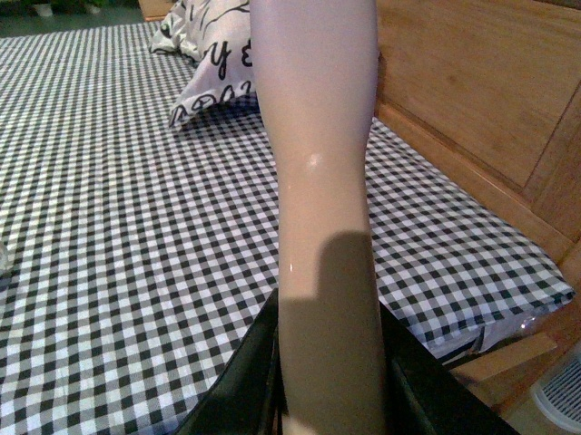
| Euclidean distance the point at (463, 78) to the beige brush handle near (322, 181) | 529 millimeters. |
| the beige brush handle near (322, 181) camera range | 88 millimeters. |
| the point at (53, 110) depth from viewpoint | 761 millimeters. |
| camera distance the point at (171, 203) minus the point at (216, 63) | -141 millimeters. |
